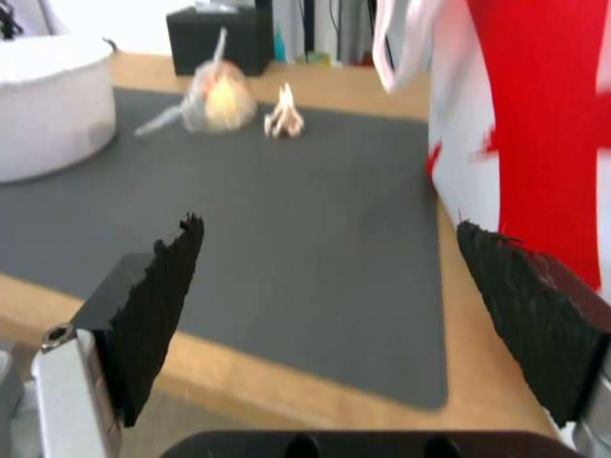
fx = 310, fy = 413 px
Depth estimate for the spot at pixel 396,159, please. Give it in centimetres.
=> 42.3
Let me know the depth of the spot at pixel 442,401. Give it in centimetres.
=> 20.8
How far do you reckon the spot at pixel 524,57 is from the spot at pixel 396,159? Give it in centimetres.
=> 27.2
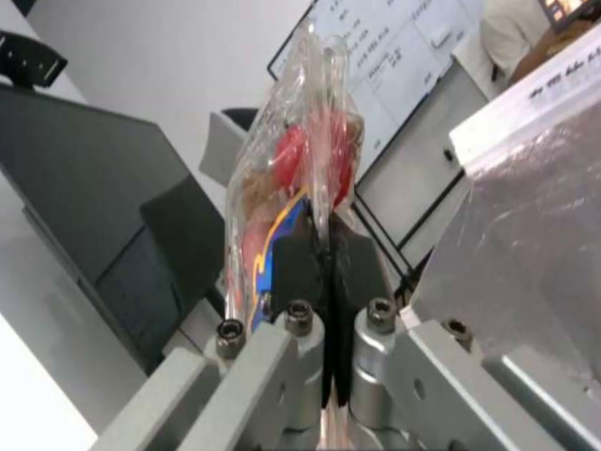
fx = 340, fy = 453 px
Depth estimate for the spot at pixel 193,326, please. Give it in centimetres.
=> 122.2
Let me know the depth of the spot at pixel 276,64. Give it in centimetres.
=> 267.0
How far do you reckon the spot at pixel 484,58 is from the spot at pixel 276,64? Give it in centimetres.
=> 143.8
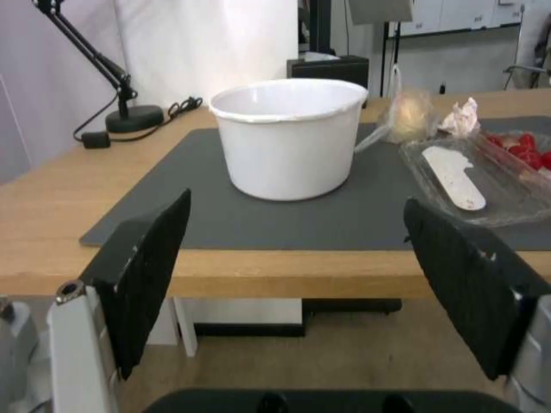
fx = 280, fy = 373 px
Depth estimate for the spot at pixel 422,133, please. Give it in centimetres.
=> 49.1
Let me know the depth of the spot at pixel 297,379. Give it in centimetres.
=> 103.9
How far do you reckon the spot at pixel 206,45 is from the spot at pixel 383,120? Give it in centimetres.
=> 57.3
